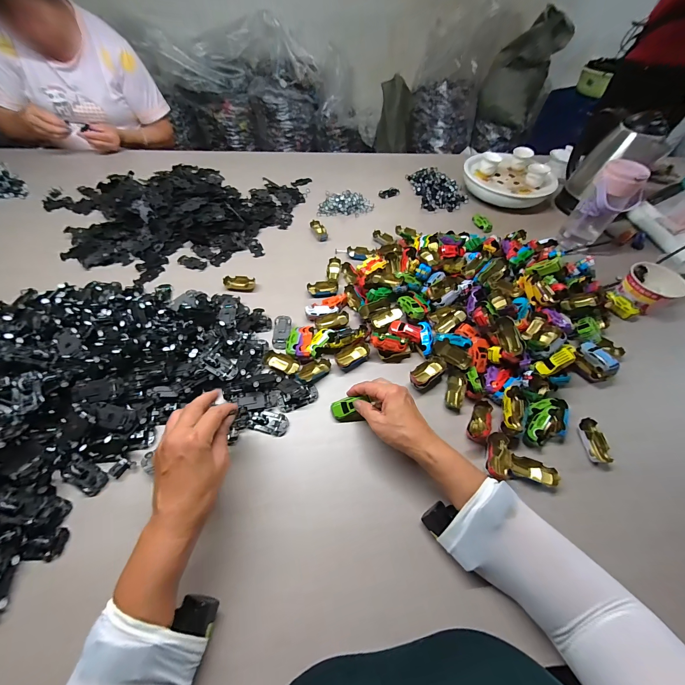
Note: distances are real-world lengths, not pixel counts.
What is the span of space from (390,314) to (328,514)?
352mm

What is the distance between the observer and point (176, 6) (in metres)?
1.567

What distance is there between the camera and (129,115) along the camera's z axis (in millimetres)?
1028

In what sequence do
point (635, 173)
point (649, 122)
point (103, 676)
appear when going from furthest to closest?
point (649, 122), point (635, 173), point (103, 676)

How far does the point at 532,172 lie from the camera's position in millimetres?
798

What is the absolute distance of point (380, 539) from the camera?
14.43 inches

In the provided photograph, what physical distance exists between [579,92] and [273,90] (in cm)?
175.2

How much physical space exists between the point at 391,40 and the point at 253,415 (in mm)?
2400

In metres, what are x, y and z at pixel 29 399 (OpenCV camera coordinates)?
(-0.423, 0.077, 0.399)

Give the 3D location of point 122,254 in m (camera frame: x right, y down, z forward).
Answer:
(-0.486, -0.195, 0.650)

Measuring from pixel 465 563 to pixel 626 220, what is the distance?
0.949 metres

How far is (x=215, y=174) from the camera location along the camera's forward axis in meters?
0.878

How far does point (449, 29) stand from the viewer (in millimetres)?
1682

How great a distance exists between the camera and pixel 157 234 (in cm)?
66.9

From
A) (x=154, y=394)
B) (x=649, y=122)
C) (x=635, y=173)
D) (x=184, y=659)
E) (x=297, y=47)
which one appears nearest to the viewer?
(x=184, y=659)

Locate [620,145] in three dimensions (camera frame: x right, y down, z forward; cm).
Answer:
(66.1, -46.9, 70.0)

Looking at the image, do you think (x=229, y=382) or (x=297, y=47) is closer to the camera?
(x=229, y=382)

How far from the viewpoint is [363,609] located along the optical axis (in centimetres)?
33.1

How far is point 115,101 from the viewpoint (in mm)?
984

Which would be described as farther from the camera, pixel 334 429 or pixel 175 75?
pixel 175 75

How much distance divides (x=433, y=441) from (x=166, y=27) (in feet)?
8.078

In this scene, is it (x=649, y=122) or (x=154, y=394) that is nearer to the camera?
(x=154, y=394)

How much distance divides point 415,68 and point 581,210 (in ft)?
6.018
